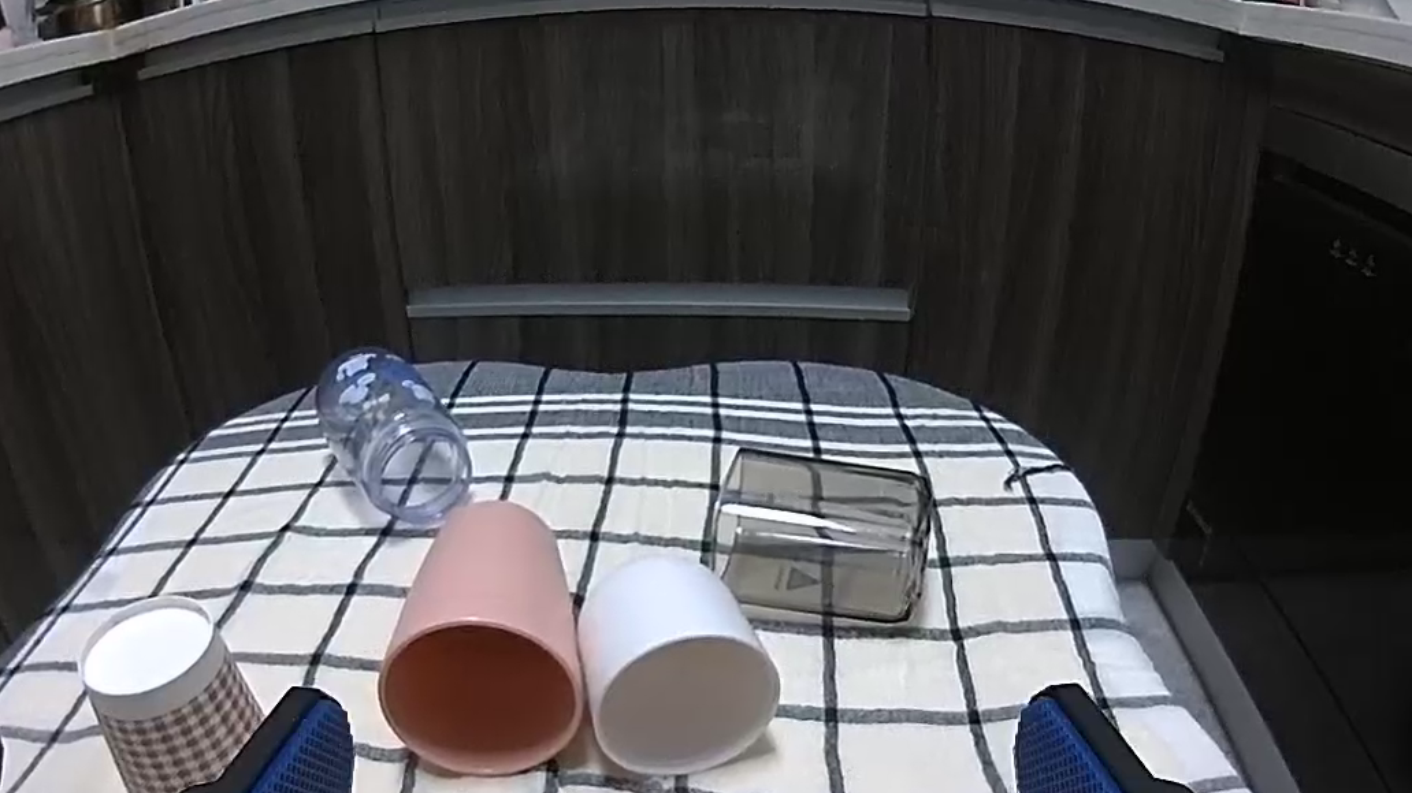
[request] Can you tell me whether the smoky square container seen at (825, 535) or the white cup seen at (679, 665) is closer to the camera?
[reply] the white cup
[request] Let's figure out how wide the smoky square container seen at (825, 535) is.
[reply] around 93 millimeters
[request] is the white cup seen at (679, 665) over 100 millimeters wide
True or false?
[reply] false
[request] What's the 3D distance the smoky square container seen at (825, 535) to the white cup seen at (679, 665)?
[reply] around 111 millimeters
